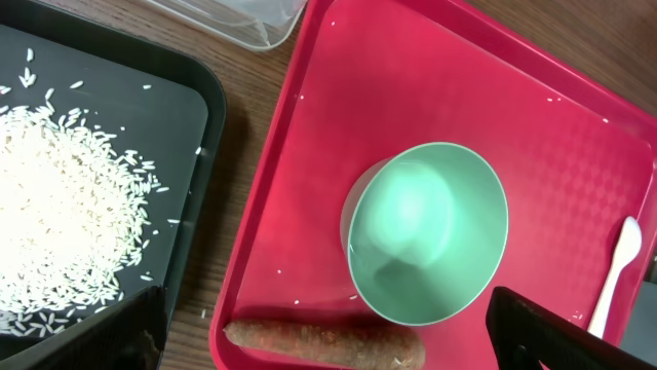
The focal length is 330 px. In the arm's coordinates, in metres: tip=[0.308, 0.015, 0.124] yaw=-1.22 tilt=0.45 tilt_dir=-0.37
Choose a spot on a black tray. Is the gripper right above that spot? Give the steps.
Black tray: pixel (171, 114)
Spot straight below the gripper: (266, 212)
Gap right in the image ≈ -0.055 m
Gap up in the image ≈ 0.063 m
Image right, in the arm's axes = (cos(yaw), sin(yaw)) = (cos(-1.22), sin(-1.22)) = (0.344, -0.939)
Image up, in the arm's axes = (-sin(yaw), cos(yaw)) = (0.939, 0.344)
Move = gap right × image right + gap up × image up = -0.055 × (0.344, -0.939) + 0.063 × (0.939, 0.344) = (0.040, 0.073) m
New position = tip + move = (0.308, 0.015) + (0.040, 0.073) = (0.348, 0.088) m
Distance to move = √(0.040² + 0.073²) = 0.083 m
Lined up (within 0.02 m)? 0.083 ≥ 0.02, so no
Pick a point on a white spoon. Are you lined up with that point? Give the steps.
White spoon: pixel (628, 247)
Spot straight below the gripper: (266, 212)
Gap right in the image ≈ 0.363 m
Gap up in the image ≈ -0.055 m
Image right, in the arm's axes = (cos(yaw), sin(yaw)) = (cos(-1.22), sin(-1.22)) = (0.344, -0.939)
Image up, in the arm's axes = (-sin(yaw), cos(yaw)) = (0.939, 0.344)
Move = gap right × image right + gap up × image up = 0.363 × (0.344, -0.939) + (-0.055) × (0.939, 0.344) = (0.073, -0.360) m
New position = tip + move = (0.308, 0.015) + (0.073, -0.360) = (0.381, -0.345) m
Distance to move = √(0.073² + (-0.360)²) = 0.367 m
Lined up (within 0.02 m)? 0.367 ≥ 0.02, so no
